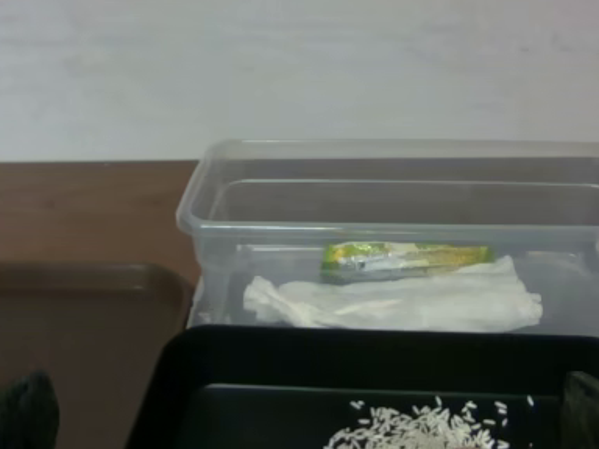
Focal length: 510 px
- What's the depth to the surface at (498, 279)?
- approximately 35.3 cm
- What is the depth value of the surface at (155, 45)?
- approximately 55.5 cm
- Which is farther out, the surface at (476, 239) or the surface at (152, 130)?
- the surface at (152, 130)
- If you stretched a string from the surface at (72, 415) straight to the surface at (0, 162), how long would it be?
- approximately 44.2 cm
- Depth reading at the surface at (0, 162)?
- approximately 61.6 cm
